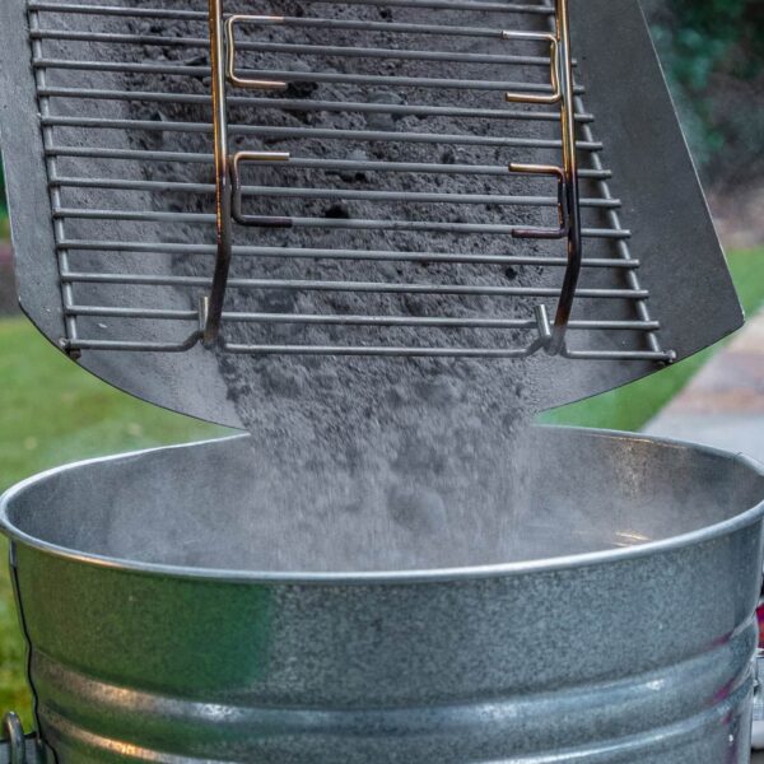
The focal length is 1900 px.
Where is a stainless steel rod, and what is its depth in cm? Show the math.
Location: (352, 321)
Edges: (71, 311), (657, 326)
Apparent size = sqrt((657 - 71)^2 + (326 - 311)^2) = 586 px
Physical size ≈ 32.0 cm
Distance from the camera = focal length * physical size / apparent size = 1900 * 32.0 / 586 = 103.8 cm
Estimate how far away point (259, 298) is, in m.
1.119
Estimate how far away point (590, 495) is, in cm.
113.9
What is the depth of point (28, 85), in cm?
108.9
